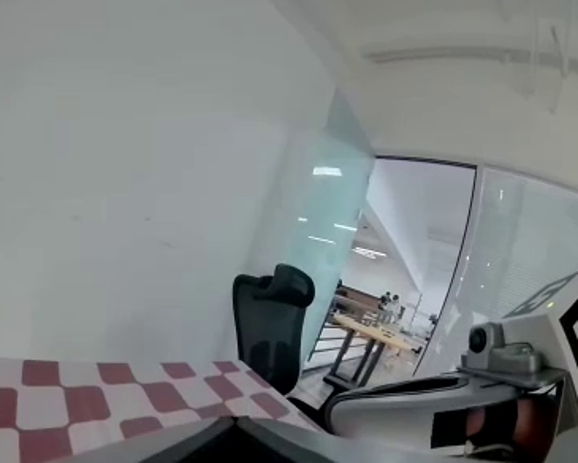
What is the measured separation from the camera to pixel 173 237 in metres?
1.002

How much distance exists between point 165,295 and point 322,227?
1.240 meters

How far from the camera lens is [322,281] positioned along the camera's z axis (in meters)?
2.003

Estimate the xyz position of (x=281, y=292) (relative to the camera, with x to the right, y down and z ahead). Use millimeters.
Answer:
(-30, 267, 1038)

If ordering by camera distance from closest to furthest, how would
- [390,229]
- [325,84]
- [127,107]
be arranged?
[127,107] < [325,84] < [390,229]

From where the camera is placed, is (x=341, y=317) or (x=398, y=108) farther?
(x=341, y=317)

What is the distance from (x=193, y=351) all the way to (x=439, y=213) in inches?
109.17

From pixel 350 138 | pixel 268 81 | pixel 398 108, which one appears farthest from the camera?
pixel 398 108

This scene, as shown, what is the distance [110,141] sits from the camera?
752mm

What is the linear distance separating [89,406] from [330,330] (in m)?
3.442

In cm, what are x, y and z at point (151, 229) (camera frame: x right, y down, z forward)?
(-57.3, -3.4, 91.7)

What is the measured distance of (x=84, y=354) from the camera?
2.231 ft

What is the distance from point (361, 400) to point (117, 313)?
1057 millimetres

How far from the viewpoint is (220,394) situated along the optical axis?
394mm

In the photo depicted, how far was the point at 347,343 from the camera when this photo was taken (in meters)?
2.710

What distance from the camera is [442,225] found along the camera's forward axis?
2.755 meters

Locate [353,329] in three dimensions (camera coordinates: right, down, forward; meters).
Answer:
(0.774, 1.068, 2.586)

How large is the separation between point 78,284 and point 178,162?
65.9 cm

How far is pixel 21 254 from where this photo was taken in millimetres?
513

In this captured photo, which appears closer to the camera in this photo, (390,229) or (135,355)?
(135,355)

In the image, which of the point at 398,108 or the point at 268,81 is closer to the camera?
the point at 268,81

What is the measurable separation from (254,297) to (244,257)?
0.415 m

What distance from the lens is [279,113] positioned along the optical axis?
4.652 feet
